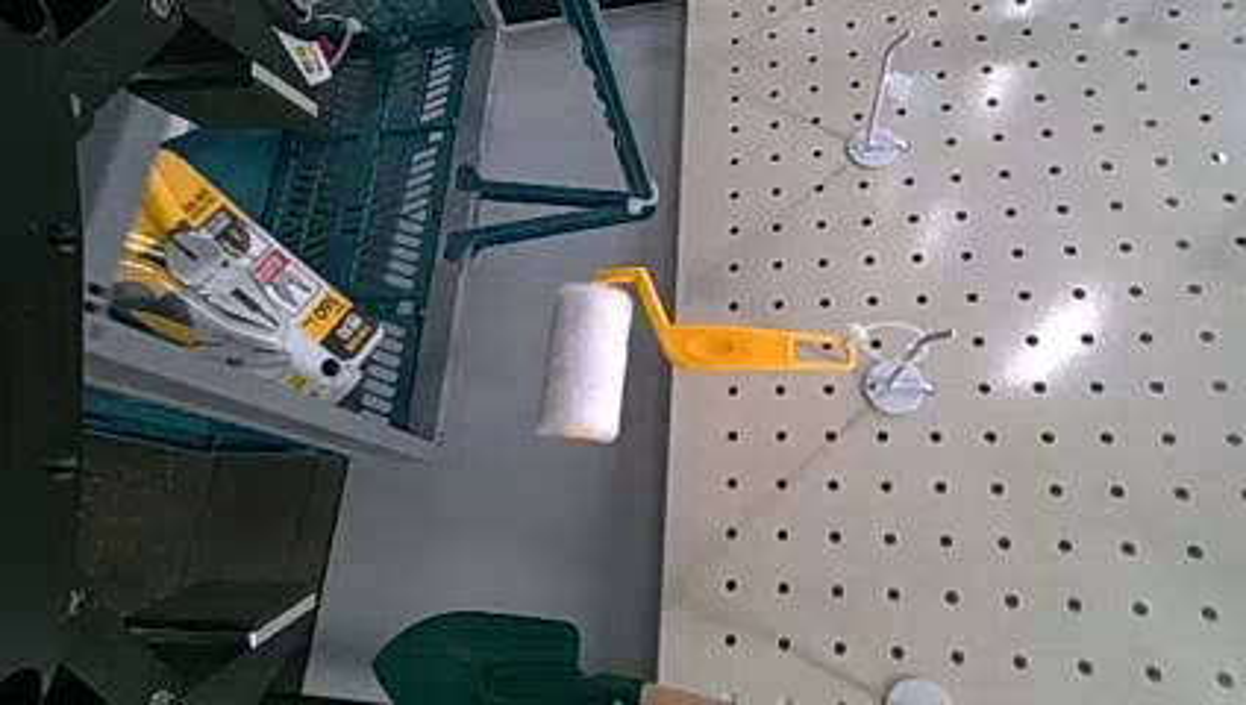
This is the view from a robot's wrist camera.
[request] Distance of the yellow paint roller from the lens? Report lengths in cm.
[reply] about 32.6 centimeters
